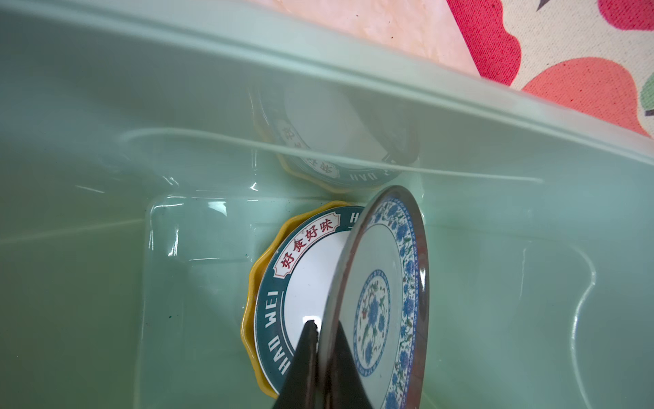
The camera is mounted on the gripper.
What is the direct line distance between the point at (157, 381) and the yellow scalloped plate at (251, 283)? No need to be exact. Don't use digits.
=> One hundred eleven millimetres
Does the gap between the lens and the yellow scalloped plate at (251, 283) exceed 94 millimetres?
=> Yes
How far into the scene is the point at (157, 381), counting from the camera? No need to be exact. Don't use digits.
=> One hundred ninety-six millimetres
